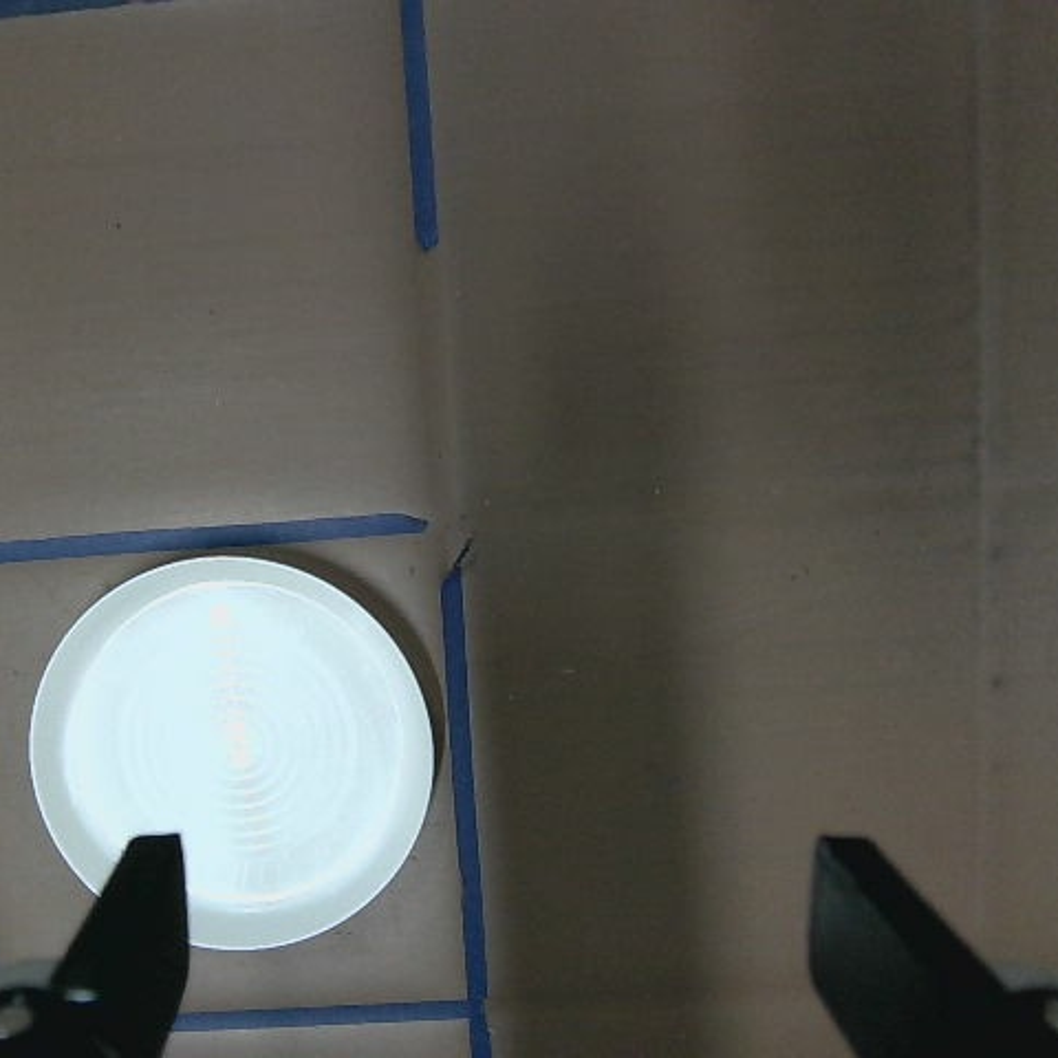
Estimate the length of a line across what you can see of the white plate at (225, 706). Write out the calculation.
Actual span ≈ 18.1 cm
Edges: (56, 654), (410, 843)
Span in pixels = sqrt((410 - 56)^2 + (843 - 654)^2) = 401 px
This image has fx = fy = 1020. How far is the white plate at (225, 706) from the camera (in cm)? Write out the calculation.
Distance from the camera = focal length * actual span / span in pixels = 1020 * 18.1 / 401 = 46.0 cm
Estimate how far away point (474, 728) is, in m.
0.467
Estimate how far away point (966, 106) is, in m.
0.423
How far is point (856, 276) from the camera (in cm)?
43.4
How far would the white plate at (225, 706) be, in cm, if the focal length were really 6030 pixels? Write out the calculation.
Distance from the camera = focal length * actual span / span in pixels = 6030 * 18.1 / 401 = 272.2 cm
